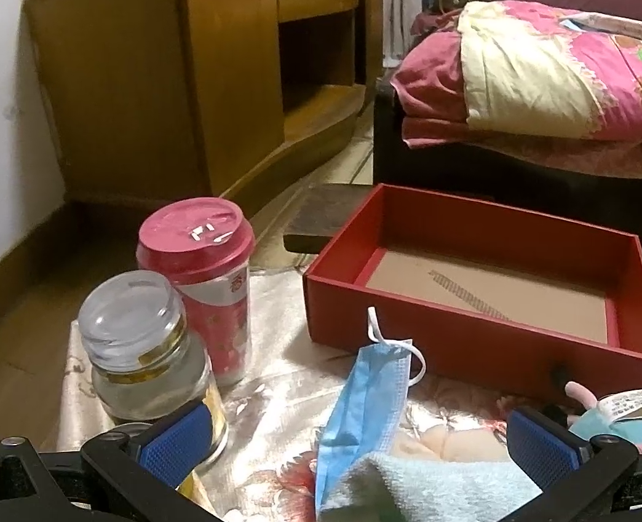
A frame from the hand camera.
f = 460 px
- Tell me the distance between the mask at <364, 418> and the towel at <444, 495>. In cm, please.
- 8.3 cm
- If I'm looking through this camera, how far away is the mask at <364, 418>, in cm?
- 25.5 cm
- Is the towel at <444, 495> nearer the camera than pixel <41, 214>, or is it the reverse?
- the towel at <444, 495>
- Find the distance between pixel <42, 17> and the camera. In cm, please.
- 75.0 cm
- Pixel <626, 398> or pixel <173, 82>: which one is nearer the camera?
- pixel <626, 398>
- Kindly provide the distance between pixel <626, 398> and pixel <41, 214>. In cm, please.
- 113.6 cm
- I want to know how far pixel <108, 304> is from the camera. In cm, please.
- 23.8 cm
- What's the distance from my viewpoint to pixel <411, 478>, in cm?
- 18.7 cm
